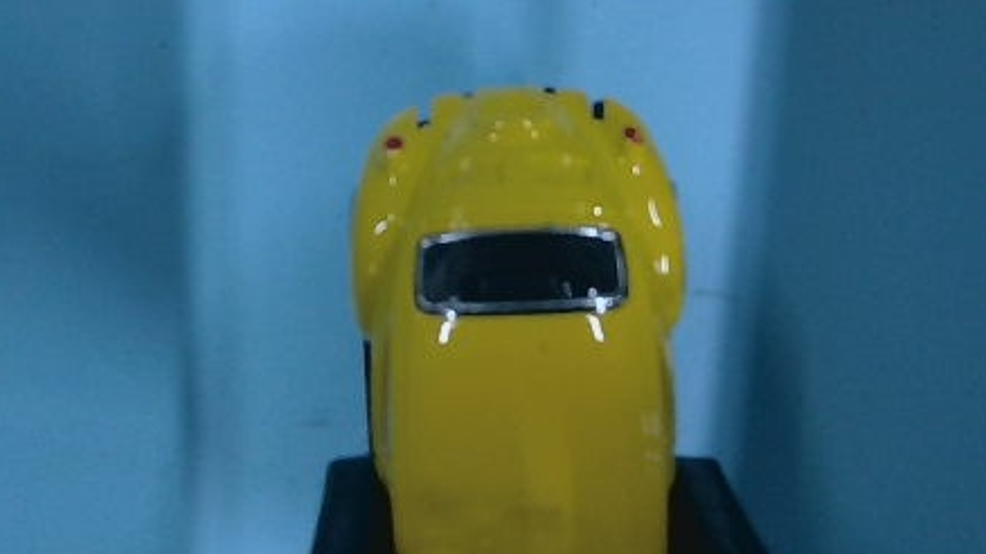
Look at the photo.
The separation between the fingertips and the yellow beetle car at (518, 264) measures 53 mm.
